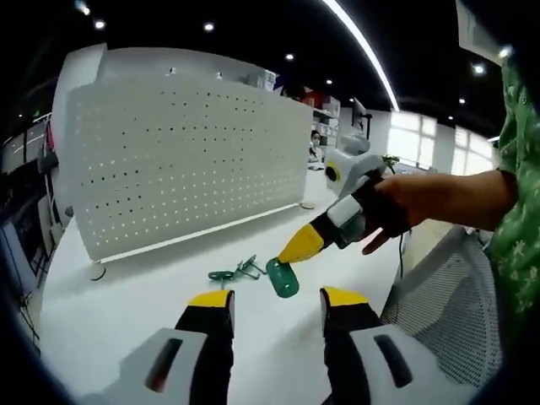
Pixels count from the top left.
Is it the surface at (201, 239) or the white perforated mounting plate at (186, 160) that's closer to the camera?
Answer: the white perforated mounting plate at (186, 160)
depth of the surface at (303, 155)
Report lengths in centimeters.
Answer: approx. 61.1 cm
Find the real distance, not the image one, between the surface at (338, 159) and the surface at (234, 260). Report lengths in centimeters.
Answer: approx. 27.0 cm
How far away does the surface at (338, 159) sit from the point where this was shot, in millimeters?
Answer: approx. 213 mm
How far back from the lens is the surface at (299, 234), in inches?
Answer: approx. 6.7 in
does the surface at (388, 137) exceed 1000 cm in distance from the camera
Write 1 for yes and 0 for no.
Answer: 0
